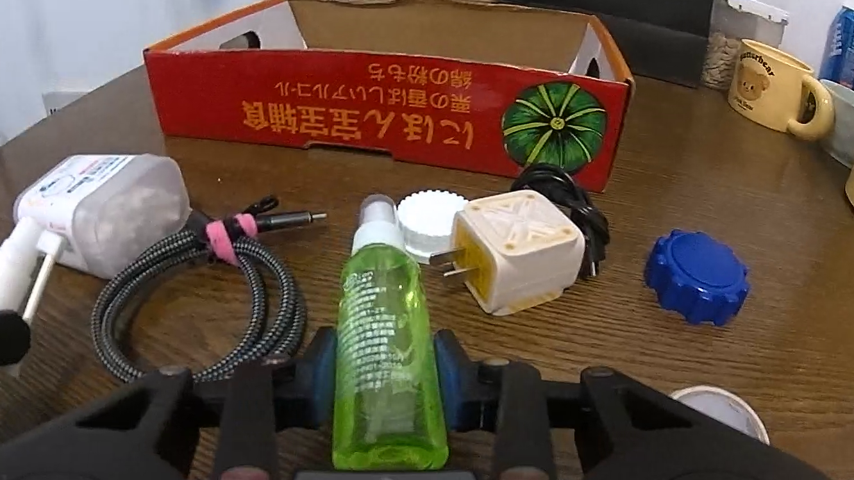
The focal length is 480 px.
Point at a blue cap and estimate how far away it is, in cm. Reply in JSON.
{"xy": [697, 277], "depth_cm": 17.8}
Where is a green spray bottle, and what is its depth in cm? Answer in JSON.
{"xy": [386, 422], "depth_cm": 10.1}
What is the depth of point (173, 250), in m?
0.198
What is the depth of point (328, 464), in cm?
13.6
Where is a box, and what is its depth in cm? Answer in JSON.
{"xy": [493, 89], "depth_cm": 24.6}
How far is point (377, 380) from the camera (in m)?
0.110
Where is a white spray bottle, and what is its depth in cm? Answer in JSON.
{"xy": [9, 272], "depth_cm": 13.0}
